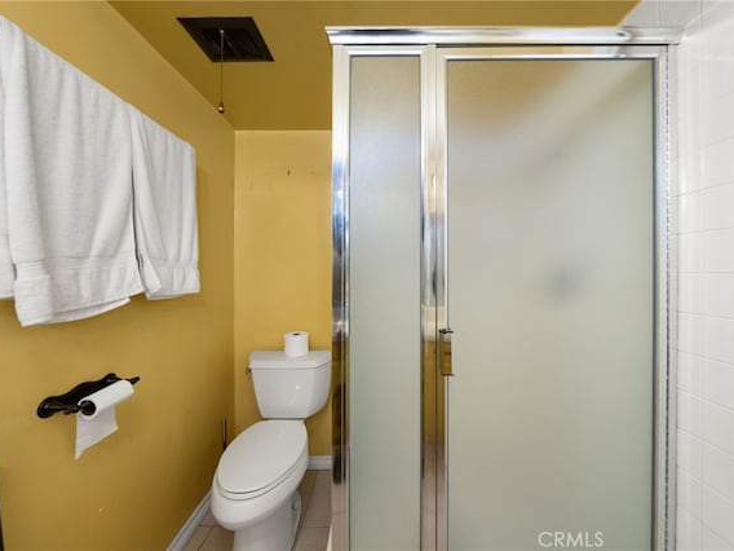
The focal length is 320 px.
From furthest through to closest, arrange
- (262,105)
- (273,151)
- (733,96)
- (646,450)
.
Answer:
(273,151) > (262,105) > (646,450) > (733,96)

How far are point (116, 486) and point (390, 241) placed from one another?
134cm

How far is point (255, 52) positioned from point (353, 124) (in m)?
0.72

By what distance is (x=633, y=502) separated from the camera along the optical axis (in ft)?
3.25

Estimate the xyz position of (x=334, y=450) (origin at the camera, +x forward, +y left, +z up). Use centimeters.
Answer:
(103, 10, -56)

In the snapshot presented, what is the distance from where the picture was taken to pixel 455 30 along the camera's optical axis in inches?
38.8

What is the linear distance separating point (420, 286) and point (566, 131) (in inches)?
26.4

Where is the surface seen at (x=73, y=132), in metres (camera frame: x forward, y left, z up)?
(0.95, 0.83, 0.41)

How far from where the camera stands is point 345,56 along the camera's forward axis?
102cm

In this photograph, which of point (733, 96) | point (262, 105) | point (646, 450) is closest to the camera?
point (733, 96)

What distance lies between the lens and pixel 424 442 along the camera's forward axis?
101 cm

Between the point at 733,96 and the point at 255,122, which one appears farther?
the point at 255,122

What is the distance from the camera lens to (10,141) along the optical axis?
79 centimetres

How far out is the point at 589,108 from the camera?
0.99 meters

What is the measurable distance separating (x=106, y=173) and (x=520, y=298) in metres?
1.38

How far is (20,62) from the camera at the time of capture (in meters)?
0.81

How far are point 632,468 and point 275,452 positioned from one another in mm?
1339

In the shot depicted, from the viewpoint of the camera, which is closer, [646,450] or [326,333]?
[646,450]

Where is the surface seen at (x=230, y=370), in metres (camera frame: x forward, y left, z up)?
(2.14, 0.88, -0.62)

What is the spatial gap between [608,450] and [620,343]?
1.12ft

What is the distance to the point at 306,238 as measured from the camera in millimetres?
2151

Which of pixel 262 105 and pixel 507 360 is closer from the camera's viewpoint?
pixel 507 360

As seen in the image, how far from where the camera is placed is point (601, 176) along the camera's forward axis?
992mm
